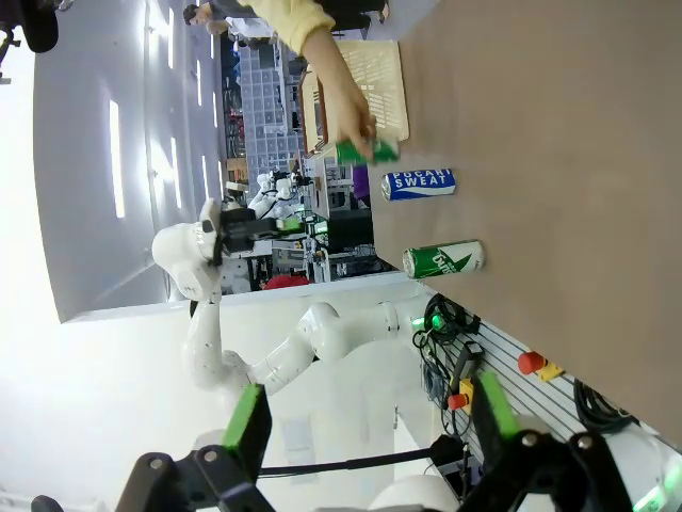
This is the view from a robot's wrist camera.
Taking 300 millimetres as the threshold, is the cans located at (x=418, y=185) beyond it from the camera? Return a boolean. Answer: true
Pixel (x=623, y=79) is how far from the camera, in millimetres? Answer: 285 millimetres
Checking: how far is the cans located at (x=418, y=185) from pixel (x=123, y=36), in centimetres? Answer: 388.0 centimetres
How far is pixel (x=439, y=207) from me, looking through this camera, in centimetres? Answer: 77.9 centimetres
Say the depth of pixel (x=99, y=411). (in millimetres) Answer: 1923 millimetres
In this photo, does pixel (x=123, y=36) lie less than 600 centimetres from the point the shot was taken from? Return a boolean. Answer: true
